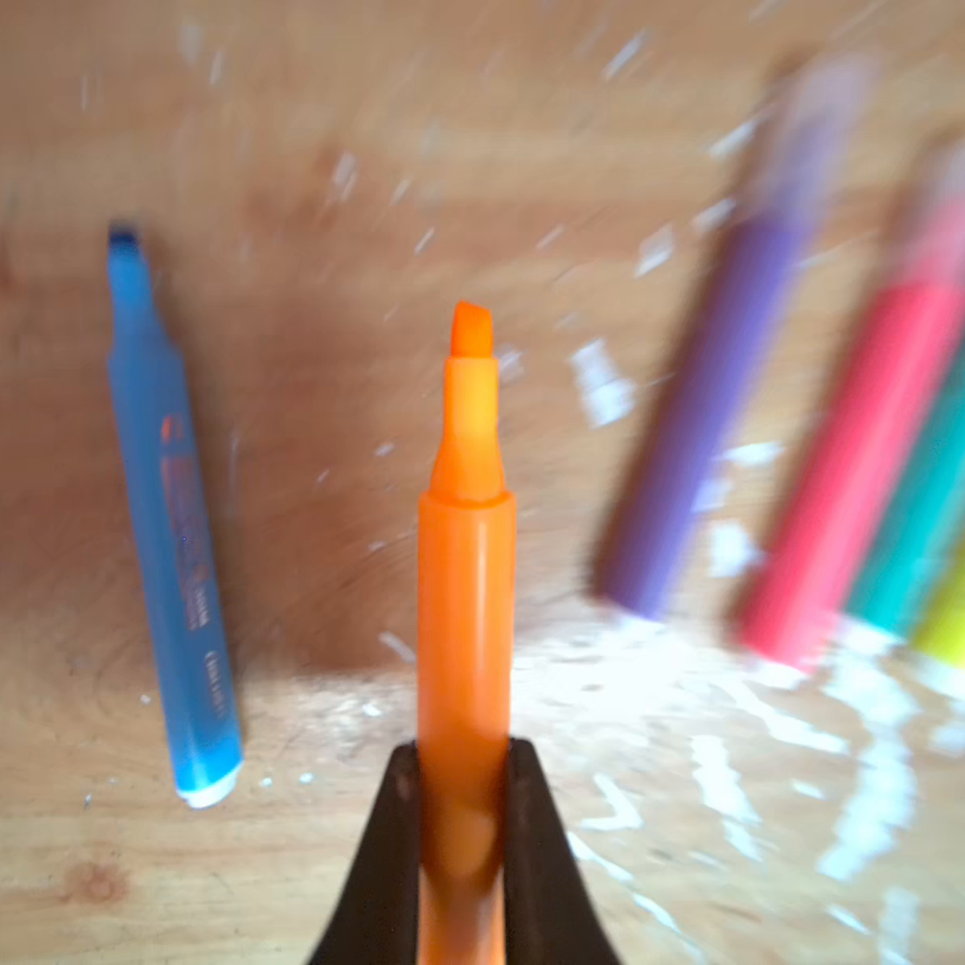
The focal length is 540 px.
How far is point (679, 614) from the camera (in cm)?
14.6
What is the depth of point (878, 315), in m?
0.138
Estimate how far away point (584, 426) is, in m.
0.139
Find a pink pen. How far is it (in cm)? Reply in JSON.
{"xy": [957, 223], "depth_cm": 13.4}
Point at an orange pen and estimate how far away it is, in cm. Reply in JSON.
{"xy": [469, 504], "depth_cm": 7.7}
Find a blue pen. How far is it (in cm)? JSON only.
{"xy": [153, 410], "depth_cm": 11.8}
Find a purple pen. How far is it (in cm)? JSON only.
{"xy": [769, 236], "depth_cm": 12.9}
